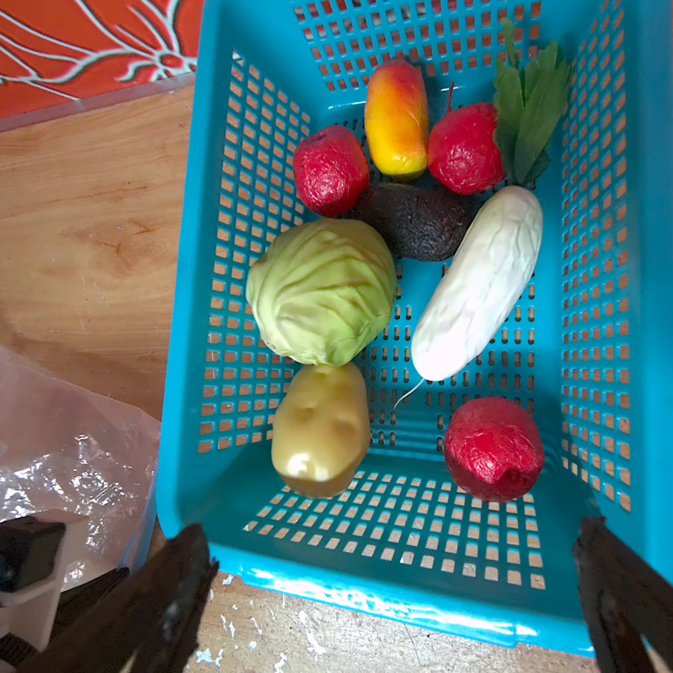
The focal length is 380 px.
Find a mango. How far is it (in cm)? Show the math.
Location: (396, 106)
Edge pixels: (365, 123), (428, 118)
Apparent size = sqrt((428 - 365)^2 + (123 - 118)^2) = 63 px
Actual size: about 4.6 cm
Depth = focal length * actual size / apparent size = 380 * 4.6 / 63 = 27.7 cm
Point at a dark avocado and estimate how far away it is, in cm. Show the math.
Location: (419, 218)
Edge pixels: (358, 200), (464, 236)
Apparent size = sqrt((464 - 358)^2 + (236 - 200)^2) = 112 px
Actual size: about 8.1 cm
Depth = focal length * actual size / apparent size = 380 * 8.1 / 112 = 27.5 cm
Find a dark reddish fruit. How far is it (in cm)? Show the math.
Location: (329, 155)
Edge pixels: (296, 190), (364, 154)
Apparent size = sqrt((364 - 296)^2 + (190 - 154)^2) = 77 px
Actual size: about 5.5 cm
Depth = focal length * actual size / apparent size = 380 * 5.5 / 77 = 27.1 cm
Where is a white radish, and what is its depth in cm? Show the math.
Location: (490, 272)
Edge pixels: (431, 380), (532, 193)
Apparent size = sqrt((532 - 431)^2 + (380 - 193)^2) = 213 px
Actual size: about 12.9 cm
Depth = focal length * actual size / apparent size = 380 * 12.9 / 213 = 23.0 cm
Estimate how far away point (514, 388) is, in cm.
26.8
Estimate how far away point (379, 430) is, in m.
0.293
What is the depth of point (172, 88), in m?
0.406
